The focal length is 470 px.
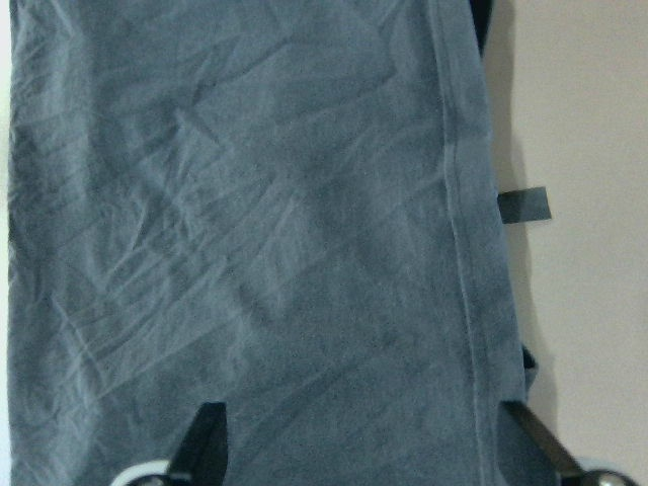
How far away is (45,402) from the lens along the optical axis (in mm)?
318

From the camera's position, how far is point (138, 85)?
0.33m

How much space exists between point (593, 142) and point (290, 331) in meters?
0.18

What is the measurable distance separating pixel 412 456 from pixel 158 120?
26.3 centimetres

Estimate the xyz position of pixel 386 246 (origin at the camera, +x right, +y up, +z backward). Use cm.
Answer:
(3.3, -0.3, -25.6)

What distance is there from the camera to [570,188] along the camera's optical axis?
220 millimetres

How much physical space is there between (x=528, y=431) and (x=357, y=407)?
13.4 centimetres

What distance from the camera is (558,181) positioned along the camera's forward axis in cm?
22.3

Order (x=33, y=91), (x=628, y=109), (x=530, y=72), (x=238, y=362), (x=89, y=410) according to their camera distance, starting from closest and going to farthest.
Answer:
(x=628, y=109), (x=530, y=72), (x=238, y=362), (x=89, y=410), (x=33, y=91)

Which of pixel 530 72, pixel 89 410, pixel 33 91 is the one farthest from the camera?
pixel 33 91

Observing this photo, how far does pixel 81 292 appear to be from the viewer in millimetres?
323

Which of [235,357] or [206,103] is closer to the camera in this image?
[235,357]

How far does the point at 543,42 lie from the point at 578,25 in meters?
0.02

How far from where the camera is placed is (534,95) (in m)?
0.23

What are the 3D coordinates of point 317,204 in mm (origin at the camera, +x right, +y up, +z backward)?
(-5, 22, -271)

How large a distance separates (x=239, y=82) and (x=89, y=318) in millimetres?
187

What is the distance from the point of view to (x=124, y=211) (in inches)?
12.61

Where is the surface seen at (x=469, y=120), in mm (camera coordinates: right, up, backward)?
(76, 64, -247)

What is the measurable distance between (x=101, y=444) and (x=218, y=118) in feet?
0.72

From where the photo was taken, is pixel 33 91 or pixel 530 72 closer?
pixel 530 72

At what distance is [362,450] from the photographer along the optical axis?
0.24 m

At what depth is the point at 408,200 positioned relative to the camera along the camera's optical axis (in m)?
0.26
